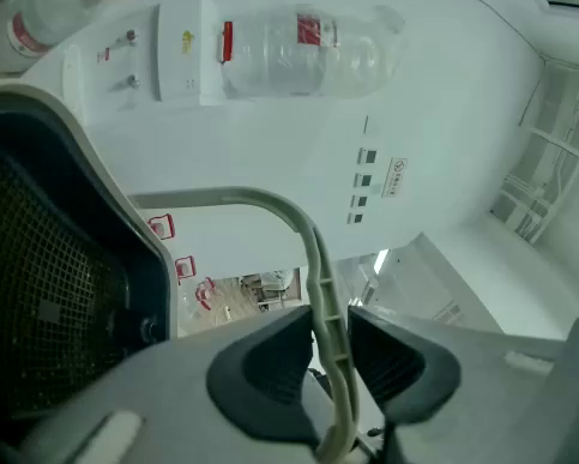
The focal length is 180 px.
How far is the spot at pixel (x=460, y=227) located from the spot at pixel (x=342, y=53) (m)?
roughly 1.697 meters
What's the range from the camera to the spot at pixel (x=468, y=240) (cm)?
roughly 105.0 centimeters
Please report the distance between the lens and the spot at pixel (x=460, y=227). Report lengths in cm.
roughly 116.4 centimeters
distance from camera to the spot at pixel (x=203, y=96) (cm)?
roughly 33.3 centimeters
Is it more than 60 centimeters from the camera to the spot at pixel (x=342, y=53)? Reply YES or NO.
NO
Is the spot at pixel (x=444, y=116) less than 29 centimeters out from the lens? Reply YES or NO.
NO
